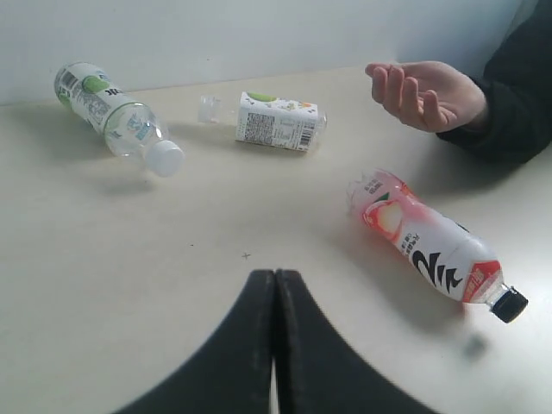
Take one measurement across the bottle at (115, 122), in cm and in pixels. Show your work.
True size ≈ 5.6 cm
Edges: (103, 136), (136, 101)
Size in the image = √((136 − 103)² + (136 − 101)²) = 48 px
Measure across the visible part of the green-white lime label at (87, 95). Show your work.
True size ≈ 6.0 cm
Edges: (74, 110), (106, 76)
Size in the image = √((106 − 74)² + (110 − 76)²) = 47 px
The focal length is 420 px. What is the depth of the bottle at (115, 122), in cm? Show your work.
Distance from the camera = focal length × true size ÷ size in the image = 420 × 5.6 ÷ 48 = 49.0 cm
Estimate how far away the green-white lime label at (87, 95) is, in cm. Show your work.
Distance from the camera = focal length × true size ÷ size in the image = 420 × 6.0 ÷ 47 = 53.6 cm
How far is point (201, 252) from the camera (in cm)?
42.6
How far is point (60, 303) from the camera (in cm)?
35.3
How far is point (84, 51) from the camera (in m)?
0.602
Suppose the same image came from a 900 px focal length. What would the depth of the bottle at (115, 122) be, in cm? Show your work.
Distance from the camera = focal length × true size ÷ size in the image = 900 × 5.6 ÷ 48 = 105.0 cm
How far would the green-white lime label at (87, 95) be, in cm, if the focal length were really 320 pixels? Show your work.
Distance from the camera = focal length × true size ÷ size in the image = 320 × 6.0 ÷ 47 = 40.9 cm
